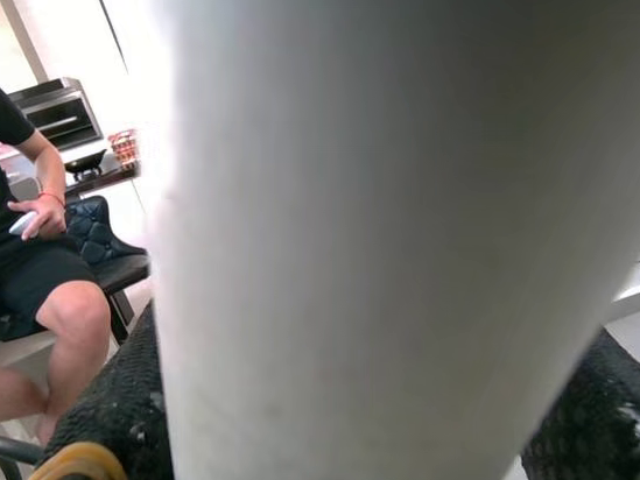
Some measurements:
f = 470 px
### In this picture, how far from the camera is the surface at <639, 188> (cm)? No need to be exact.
4 cm

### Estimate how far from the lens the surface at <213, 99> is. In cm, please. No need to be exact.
4 cm

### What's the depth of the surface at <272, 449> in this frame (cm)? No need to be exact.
5 cm

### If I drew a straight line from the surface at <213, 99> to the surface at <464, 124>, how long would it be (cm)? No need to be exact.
2 cm

